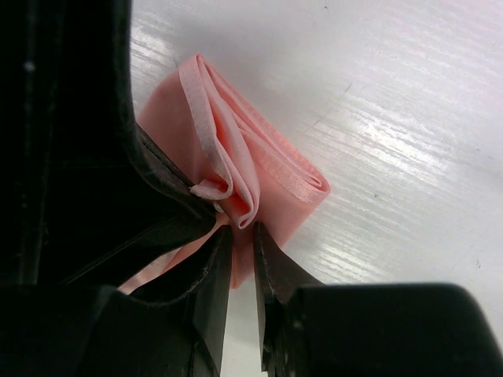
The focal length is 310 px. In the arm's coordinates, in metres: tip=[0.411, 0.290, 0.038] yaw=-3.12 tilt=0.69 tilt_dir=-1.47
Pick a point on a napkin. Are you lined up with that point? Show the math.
Napkin: pixel (236, 169)
Going straight down, the gripper lands at: (242, 230)
Offset right in the image: about 0.001 m
Offset up in the image: about 0.032 m
Image right, in the arm's axes = (cos(yaw), sin(yaw)) = (cos(-3.12), sin(-3.12)) = (-1.000, -0.022)
Image up, in the arm's axes = (-sin(yaw), cos(yaw)) = (0.022, -1.000)
Move = offset right * image right + offset up * image up = 0.001 * (-1.000, -0.022) + 0.032 * (0.022, -1.000) = (0.000, -0.032) m
New position = tip + move = (0.411, 0.290) + (0.000, -0.032) = (0.411, 0.258) m
Distance to move = sqrt(0.000^2 + (-0.032)^2) = 0.032 m
Lined up (within 0.02 m)? 0.032 >= 0.02, so no
